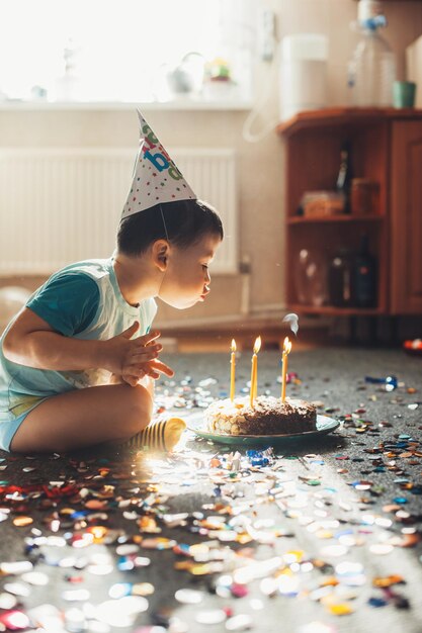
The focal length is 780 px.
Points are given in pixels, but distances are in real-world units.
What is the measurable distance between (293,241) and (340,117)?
0.50m

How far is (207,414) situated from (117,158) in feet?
6.09

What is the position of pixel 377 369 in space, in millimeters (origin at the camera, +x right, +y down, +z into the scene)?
(476, 151, 2217)

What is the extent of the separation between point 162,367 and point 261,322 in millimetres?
1993

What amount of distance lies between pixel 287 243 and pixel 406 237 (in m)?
0.45

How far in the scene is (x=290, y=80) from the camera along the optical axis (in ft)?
9.34

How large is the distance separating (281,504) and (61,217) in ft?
7.16

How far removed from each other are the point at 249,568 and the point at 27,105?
2.54 meters

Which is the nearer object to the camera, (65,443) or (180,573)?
(180,573)

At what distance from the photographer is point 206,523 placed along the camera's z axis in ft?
2.91

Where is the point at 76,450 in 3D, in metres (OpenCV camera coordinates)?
(-0.21, 0.21, 1.23)

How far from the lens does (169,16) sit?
9.96 ft

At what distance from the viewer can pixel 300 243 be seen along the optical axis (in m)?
2.97

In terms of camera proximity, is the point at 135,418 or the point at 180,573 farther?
the point at 135,418

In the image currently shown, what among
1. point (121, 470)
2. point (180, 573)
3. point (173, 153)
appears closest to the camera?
point (180, 573)

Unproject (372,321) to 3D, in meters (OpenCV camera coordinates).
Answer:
(0.60, 0.02, 2.90)

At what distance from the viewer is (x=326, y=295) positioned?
9.52 feet

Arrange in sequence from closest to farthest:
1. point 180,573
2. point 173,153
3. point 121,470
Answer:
point 180,573
point 121,470
point 173,153

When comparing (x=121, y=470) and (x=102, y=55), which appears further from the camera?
(x=102, y=55)

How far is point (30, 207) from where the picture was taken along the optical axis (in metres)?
2.95

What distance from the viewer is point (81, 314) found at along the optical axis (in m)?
1.17

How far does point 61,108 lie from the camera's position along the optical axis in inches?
117

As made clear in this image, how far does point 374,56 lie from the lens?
9.38ft
